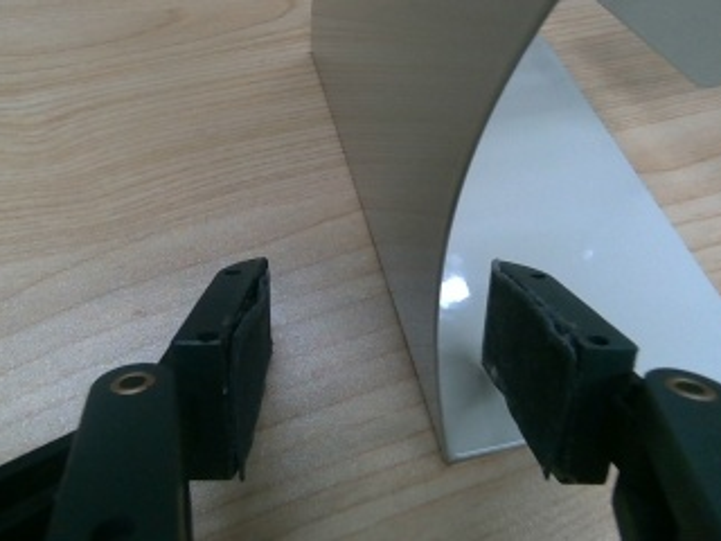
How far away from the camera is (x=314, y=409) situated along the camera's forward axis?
10.3 centimetres

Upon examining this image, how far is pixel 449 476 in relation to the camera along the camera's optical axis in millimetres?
99

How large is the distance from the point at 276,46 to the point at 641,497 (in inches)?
6.29

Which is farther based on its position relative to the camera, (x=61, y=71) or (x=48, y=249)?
(x=61, y=71)

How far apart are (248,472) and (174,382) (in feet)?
0.131

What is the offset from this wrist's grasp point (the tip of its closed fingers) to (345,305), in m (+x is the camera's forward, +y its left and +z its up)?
(0.003, 0.007, -0.001)

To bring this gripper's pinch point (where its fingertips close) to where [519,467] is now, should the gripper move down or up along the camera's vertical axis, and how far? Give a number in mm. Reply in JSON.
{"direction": "down", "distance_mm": 33}

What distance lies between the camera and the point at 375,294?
119mm

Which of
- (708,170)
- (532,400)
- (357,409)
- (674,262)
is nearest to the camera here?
(532,400)

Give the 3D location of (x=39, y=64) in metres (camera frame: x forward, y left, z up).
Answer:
(0.146, 0.100, 0.064)

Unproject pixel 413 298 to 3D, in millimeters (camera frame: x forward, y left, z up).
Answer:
(99, -10, -6)

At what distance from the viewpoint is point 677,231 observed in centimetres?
14.3

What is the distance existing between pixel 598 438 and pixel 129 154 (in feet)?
0.421

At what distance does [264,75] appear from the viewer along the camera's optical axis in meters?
0.156

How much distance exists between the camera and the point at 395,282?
111 millimetres

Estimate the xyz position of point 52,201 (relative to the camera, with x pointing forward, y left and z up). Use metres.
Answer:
(0.121, 0.079, 0.018)

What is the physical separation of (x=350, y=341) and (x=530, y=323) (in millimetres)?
44

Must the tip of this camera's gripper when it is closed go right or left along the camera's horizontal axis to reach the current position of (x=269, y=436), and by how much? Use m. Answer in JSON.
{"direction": "left", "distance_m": 0.021}

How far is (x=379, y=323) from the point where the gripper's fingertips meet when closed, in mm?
5

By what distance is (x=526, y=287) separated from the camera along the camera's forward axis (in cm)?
8.4

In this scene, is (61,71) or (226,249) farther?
(61,71)

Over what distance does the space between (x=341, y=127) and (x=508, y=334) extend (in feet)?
0.263

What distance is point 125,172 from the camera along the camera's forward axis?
128mm

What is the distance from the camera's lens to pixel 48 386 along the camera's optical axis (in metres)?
0.097

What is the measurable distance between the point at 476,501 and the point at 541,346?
40mm

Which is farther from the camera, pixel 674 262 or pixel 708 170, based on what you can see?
pixel 708 170

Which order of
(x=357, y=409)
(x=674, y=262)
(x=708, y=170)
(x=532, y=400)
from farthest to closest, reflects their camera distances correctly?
(x=708, y=170) > (x=674, y=262) > (x=357, y=409) > (x=532, y=400)
